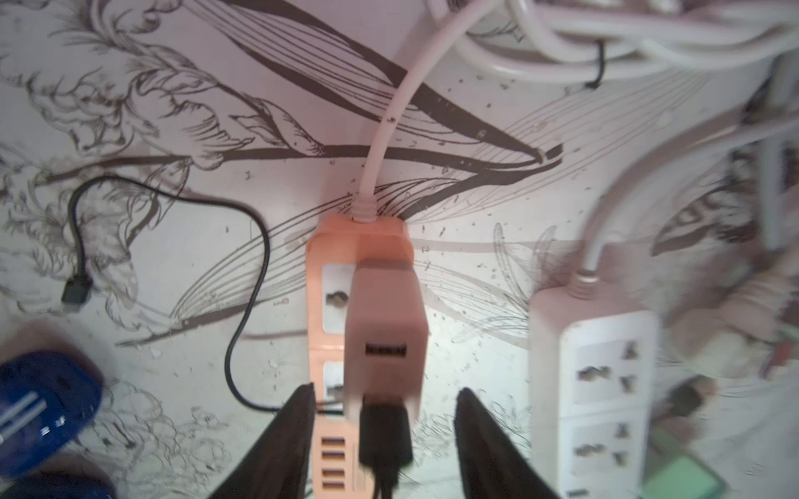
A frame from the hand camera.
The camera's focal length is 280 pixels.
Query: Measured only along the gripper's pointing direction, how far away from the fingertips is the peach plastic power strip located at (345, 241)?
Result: 4.7 cm forward.
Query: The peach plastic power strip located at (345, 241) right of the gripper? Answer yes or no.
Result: No
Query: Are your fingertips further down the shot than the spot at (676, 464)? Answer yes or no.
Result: No.
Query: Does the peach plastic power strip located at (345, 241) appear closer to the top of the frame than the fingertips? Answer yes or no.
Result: Yes.
